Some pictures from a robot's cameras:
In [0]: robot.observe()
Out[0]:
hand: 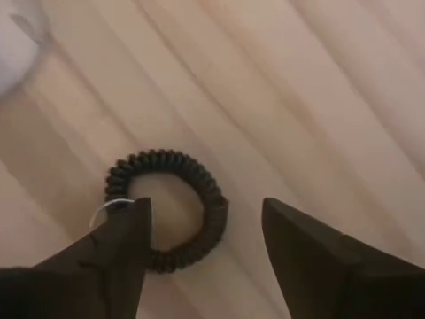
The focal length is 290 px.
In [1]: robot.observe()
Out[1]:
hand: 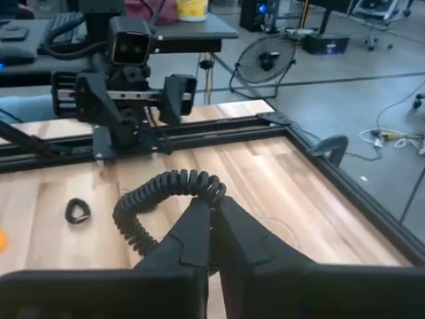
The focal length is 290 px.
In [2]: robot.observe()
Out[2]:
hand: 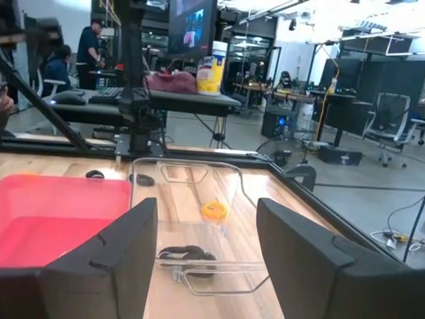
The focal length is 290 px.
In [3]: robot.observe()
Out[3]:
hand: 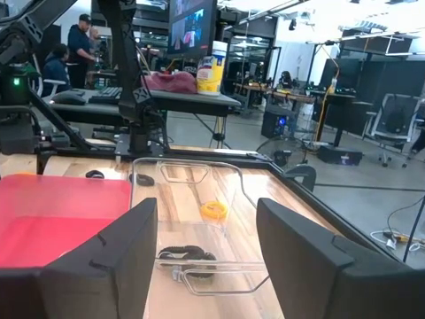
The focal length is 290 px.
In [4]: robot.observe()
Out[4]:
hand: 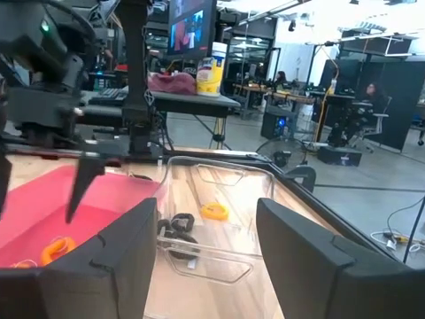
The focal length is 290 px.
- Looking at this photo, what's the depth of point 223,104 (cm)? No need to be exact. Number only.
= 111
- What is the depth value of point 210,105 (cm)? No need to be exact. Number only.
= 110
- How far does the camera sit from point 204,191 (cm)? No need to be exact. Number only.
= 63
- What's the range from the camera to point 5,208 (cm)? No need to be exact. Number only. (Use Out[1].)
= 43
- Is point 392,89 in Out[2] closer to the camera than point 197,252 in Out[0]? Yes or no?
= No.
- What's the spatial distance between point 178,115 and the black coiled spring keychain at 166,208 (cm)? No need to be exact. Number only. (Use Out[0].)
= 4
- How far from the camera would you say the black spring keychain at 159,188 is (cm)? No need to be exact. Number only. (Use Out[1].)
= 13
